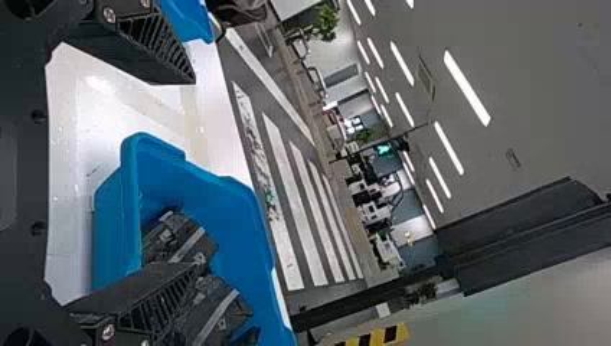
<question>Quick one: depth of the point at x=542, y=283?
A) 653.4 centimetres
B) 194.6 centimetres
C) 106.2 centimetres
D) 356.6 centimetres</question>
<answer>B</answer>
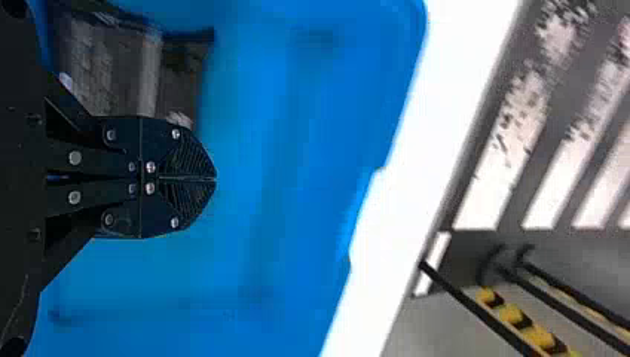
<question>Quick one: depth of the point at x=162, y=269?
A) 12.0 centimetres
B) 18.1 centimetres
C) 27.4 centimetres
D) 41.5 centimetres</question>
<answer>C</answer>
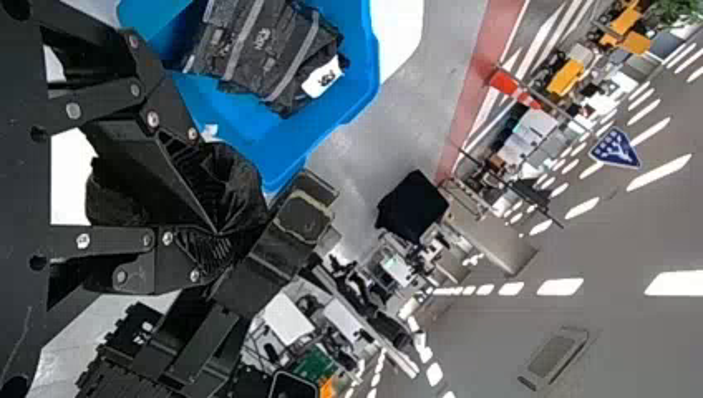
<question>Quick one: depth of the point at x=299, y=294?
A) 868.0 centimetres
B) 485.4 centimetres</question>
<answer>B</answer>
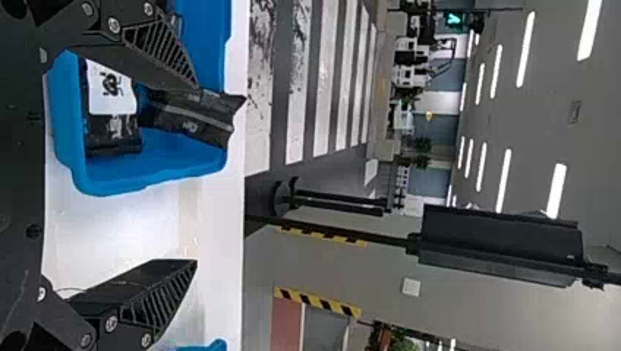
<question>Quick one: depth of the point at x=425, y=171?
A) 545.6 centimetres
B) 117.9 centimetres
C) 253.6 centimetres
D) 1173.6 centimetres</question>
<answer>D</answer>
